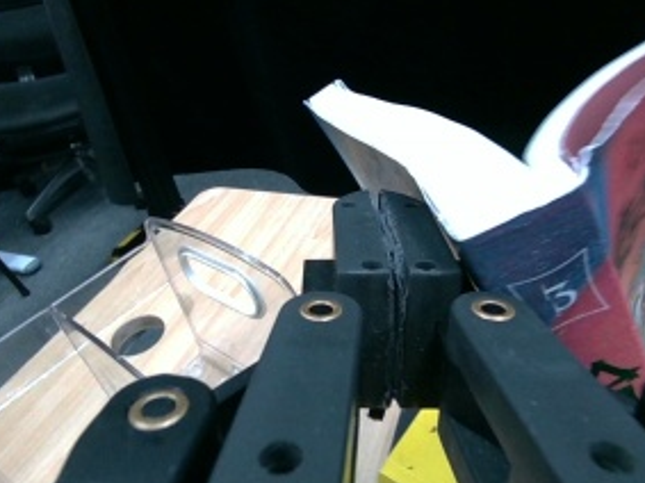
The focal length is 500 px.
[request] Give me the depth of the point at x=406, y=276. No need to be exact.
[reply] About 0.09 metres.
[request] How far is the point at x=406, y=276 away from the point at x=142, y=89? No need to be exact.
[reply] About 1.54 metres.
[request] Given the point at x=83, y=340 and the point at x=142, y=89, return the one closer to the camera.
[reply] The point at x=83, y=340.
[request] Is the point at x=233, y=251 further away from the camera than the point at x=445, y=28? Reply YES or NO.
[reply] NO.
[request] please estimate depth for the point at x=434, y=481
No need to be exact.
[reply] About 0.26 metres.
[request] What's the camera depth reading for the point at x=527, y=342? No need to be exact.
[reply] About 0.07 metres.
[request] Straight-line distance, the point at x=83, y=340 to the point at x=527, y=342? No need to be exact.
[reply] About 0.30 metres.
